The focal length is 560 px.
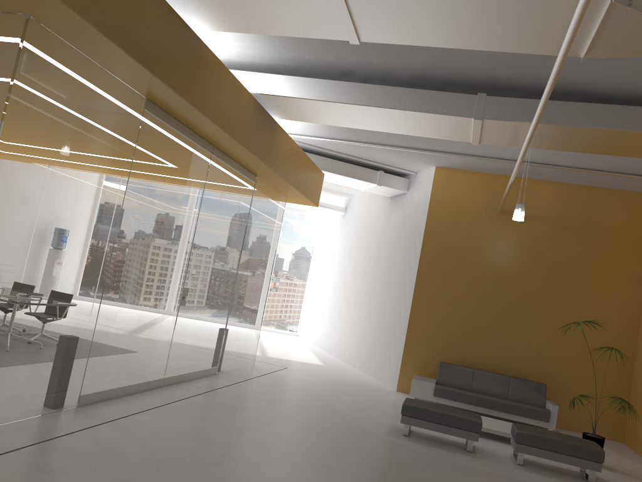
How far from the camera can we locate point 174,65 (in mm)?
5467

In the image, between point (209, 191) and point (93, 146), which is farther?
point (209, 191)

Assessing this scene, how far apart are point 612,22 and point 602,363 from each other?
7405 millimetres

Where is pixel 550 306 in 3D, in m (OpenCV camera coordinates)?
(4.26, 1.22, 10.33)

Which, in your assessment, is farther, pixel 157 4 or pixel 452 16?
pixel 157 4

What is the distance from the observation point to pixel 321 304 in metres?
16.7

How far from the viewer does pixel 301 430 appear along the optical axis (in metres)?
6.41

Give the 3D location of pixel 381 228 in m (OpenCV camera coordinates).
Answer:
(1.45, -0.29, 13.29)

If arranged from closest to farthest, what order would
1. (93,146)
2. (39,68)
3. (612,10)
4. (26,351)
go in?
(612,10), (39,68), (26,351), (93,146)

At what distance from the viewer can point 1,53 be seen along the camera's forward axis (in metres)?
4.29

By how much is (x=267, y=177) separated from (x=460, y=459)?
16.8 ft

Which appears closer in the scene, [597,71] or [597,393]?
[597,71]

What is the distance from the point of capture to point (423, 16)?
15.8 feet

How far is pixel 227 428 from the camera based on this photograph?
5.91m

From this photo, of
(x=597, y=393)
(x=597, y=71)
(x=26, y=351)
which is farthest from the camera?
(x=597, y=393)

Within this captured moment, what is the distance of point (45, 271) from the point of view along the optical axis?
4.92m

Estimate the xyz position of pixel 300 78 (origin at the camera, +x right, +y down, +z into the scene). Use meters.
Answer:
(-0.27, -2.15, 7.34)

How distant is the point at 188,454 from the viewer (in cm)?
487

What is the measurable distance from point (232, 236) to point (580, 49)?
18.2 ft

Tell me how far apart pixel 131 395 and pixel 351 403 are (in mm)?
3475

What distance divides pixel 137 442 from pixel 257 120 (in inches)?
175

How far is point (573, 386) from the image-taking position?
10050mm

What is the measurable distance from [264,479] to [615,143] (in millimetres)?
5583
